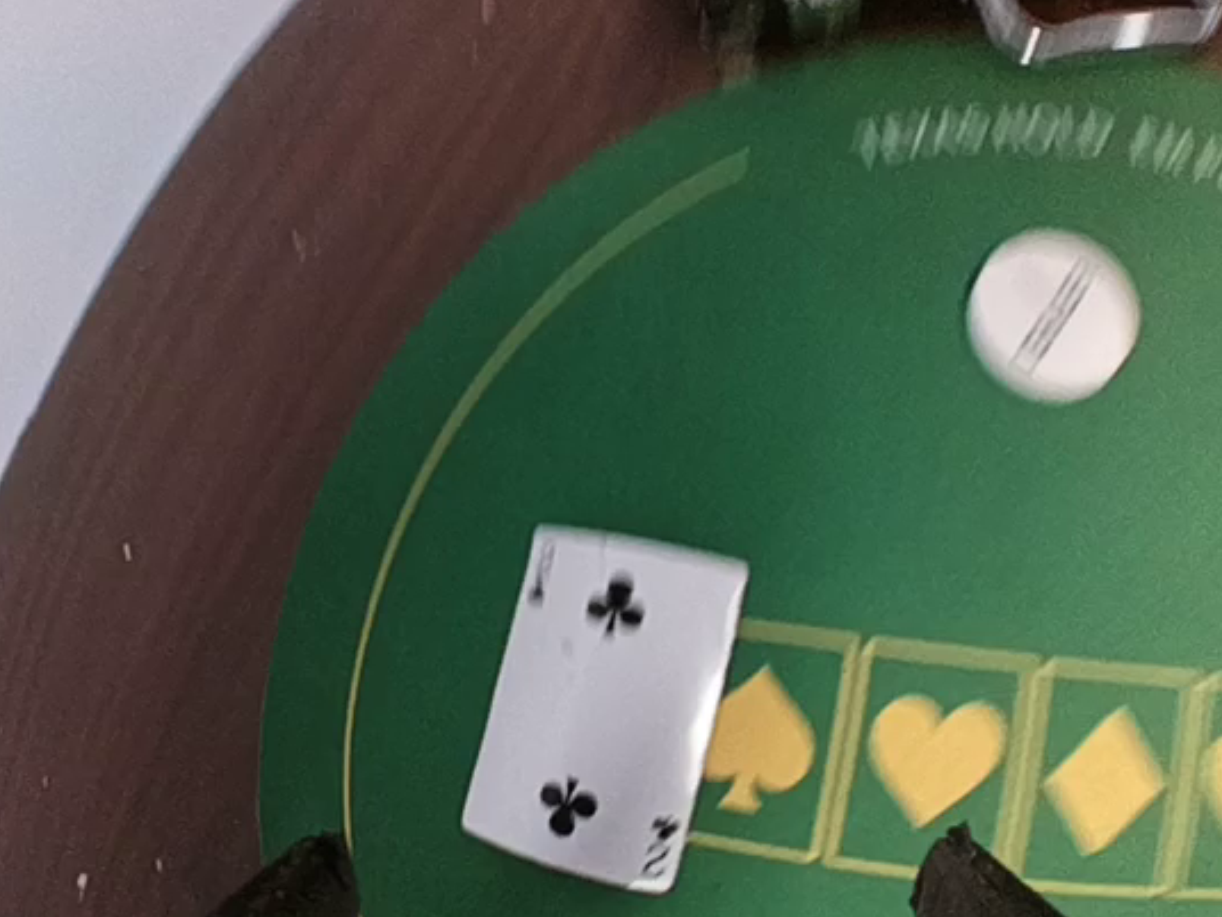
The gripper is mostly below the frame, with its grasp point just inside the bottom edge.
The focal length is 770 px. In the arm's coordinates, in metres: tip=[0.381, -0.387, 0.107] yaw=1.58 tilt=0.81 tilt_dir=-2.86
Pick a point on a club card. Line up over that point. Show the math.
Club card: pixel (609, 687)
Where the gripper would land: (738, 828)
Gap right in the picture ≈ -0.031 m
Gap up in the picture ≈ 0.036 m
Picture right, in the arm's axes = (cos(yaw), sin(yaw)) = (cos(1.58), sin(1.58)) = (-0.009, 1.000)
Picture up, in the arm's axes = (-sin(yaw), cos(yaw)) = (-1.000, -0.009)
Move = gap right * picture right + gap up * picture up = -0.031 * (-0.009, 1.000) + 0.036 * (-1.000, -0.009) = (-0.036, -0.031) m
Target = tip + move = (0.381, -0.387) + (-0.036, -0.031) = (0.345, -0.418) m
Length of the move = sqrt((-0.036)^2 + (-0.031)^2) = 0.048 m
Lined up to begin with (within 0.02 m)? 0.048 >= 0.02, so no
